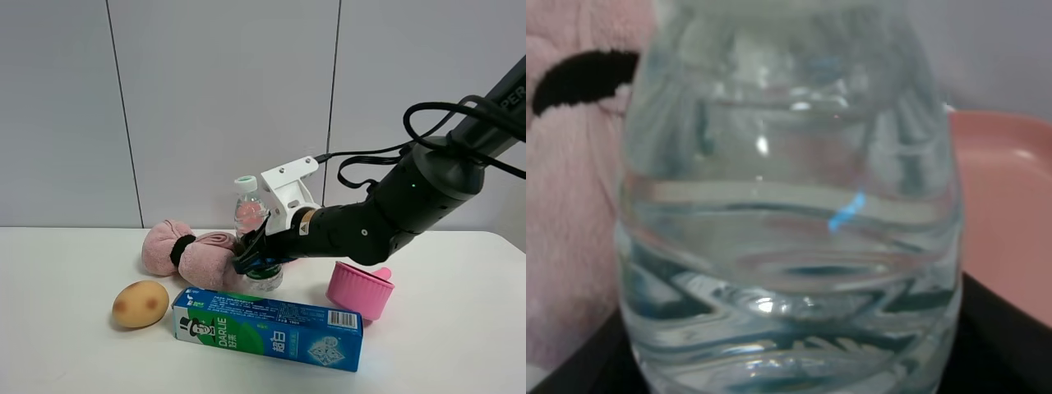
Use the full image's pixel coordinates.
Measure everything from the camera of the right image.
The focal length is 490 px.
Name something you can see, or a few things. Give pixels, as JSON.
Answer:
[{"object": "pink plate", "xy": [1010, 204]}]

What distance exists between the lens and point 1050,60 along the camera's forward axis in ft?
0.923
